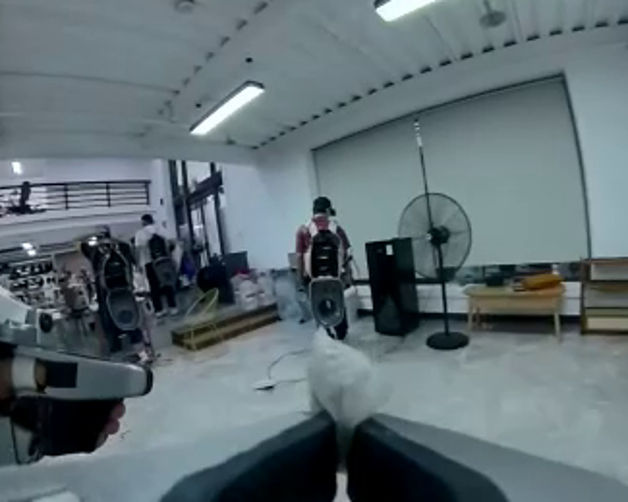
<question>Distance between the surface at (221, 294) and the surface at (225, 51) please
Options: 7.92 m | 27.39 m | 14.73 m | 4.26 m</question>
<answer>4.26 m</answer>
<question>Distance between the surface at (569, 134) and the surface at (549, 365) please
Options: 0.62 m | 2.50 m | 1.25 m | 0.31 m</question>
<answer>2.50 m</answer>
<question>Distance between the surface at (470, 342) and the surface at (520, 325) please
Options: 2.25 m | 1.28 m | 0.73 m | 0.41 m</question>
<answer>0.73 m</answer>
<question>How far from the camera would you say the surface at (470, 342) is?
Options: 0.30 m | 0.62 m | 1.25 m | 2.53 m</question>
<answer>2.53 m</answer>
